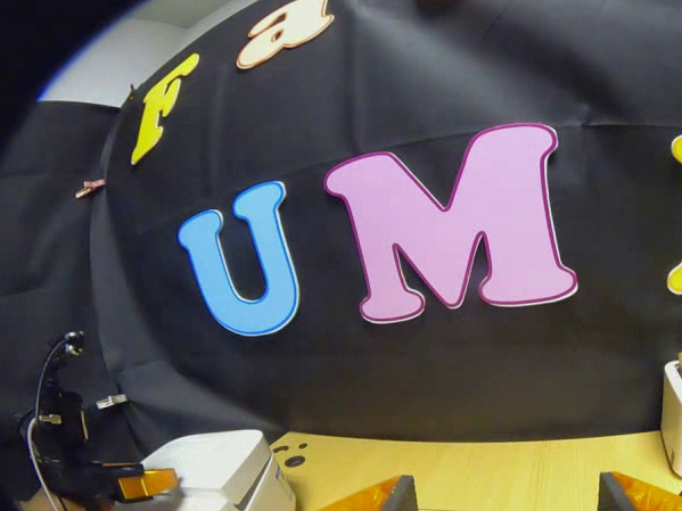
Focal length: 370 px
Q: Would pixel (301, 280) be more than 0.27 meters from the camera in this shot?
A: yes
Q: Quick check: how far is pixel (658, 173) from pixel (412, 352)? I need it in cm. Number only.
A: 53
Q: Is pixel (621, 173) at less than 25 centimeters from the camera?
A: no
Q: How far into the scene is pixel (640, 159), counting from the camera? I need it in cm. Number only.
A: 38
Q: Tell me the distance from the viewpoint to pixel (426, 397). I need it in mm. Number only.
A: 635
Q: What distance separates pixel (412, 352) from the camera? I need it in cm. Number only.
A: 62
